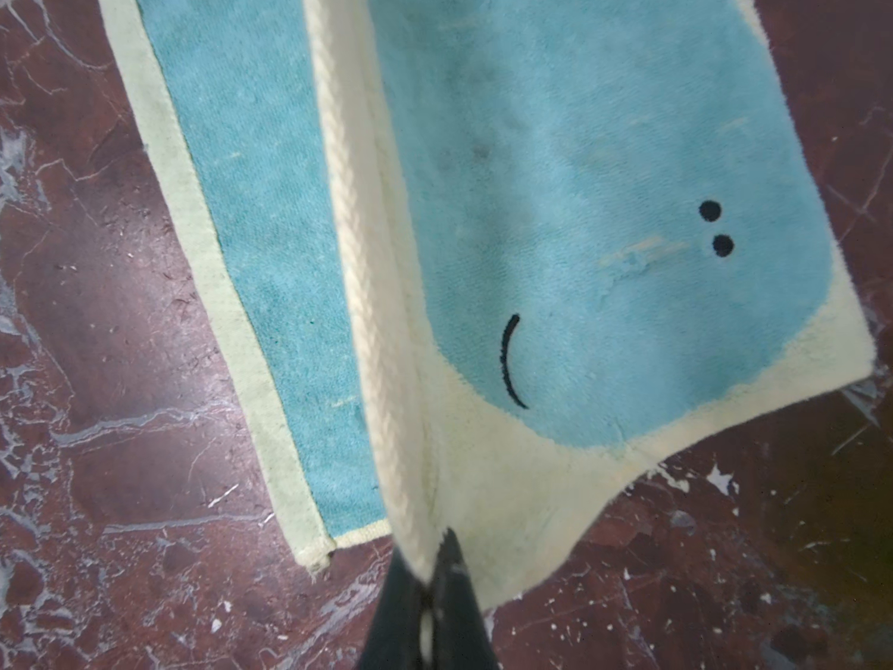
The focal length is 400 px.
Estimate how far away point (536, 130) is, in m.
0.161
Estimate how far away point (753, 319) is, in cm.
16.6
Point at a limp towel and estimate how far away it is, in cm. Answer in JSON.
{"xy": [513, 251], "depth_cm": 16.1}
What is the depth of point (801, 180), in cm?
17.0
